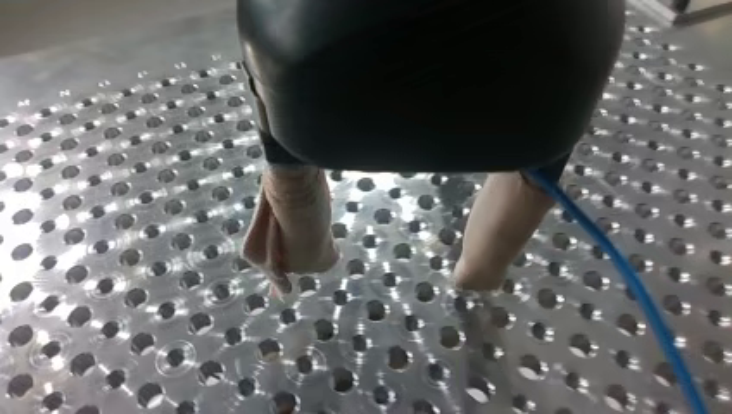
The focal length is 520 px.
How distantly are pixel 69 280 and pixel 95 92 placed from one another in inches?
4.72

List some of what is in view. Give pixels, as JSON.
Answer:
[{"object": "blue cable", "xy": [644, 299]}]

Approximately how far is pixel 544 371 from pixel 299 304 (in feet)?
0.29

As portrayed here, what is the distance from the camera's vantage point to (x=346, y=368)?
0.18 metres

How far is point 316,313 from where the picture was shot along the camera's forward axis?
190mm

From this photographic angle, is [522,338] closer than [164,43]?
Yes

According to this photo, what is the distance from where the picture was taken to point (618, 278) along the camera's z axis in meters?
0.20

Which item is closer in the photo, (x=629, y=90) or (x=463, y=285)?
(x=463, y=285)

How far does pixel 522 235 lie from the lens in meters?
0.14

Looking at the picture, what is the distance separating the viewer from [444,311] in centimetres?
18.9

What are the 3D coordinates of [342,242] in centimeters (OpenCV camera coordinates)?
(-1.2, 0.8, 21.0)

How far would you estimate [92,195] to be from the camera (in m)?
0.23

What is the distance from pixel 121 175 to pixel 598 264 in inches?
8.08

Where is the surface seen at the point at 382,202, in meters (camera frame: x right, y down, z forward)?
(0.004, -0.009, 0.223)

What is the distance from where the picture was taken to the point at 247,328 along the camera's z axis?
0.19 metres

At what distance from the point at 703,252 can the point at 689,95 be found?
102mm

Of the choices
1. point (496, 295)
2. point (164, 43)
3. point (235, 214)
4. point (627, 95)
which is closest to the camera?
point (496, 295)

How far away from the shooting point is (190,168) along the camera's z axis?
0.24 meters
